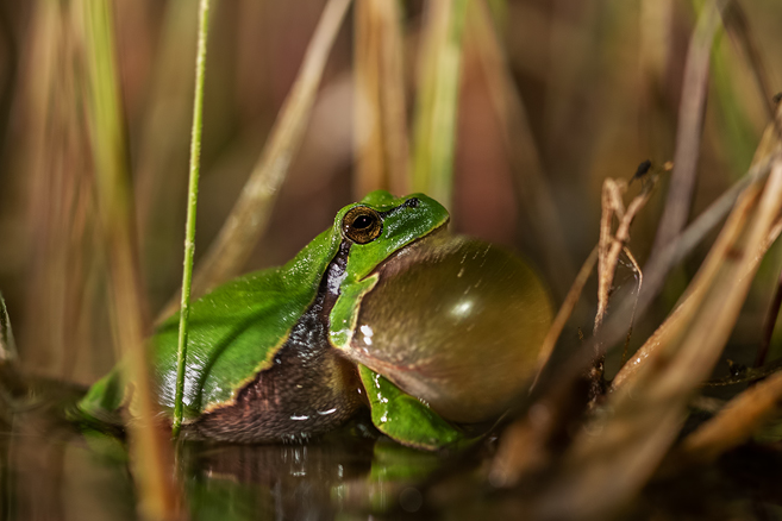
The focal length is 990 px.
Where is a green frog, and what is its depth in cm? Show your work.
Pixel: (355, 337)
Endpoints: (80, 405), (548, 297)
Apparent size = √((548 - 80)² + (405 - 297)²) = 480 px
Physical size ≈ 5.4 cm
Depth = focal length · physical size / apparent size = 990 · 5.4 / 480 = 11.1 cm
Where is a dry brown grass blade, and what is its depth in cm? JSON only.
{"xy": [692, 322], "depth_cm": 8.8}
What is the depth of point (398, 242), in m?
0.110
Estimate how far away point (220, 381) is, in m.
0.111
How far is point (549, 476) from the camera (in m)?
0.086
